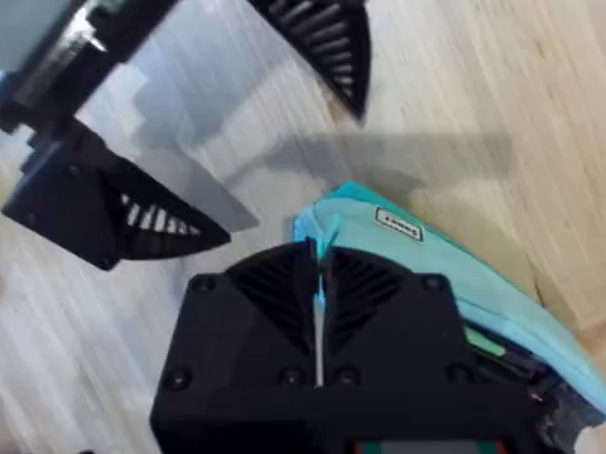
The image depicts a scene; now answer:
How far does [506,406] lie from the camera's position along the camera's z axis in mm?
100

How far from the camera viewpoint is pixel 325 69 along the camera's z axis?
0.699 feet

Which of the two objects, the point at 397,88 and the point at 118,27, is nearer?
the point at 118,27

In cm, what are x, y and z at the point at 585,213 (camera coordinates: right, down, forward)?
(19.9, -0.9, 32.0)

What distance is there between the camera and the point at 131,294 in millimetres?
353

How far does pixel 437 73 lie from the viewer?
0.31 metres

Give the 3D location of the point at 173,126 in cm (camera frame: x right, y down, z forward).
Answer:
(-9.1, -7.1, 32.8)

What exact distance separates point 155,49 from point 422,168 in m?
0.20

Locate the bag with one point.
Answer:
(486, 309)

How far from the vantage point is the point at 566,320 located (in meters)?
0.34

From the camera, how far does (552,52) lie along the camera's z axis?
11.91 inches

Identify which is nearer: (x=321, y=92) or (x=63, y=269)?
(x=321, y=92)

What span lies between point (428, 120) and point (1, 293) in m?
0.34

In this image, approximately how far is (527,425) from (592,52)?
296mm

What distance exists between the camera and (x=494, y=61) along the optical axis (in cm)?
30.6

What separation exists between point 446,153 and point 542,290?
0.12m

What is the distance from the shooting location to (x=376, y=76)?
313mm

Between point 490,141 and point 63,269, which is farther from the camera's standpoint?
point 63,269
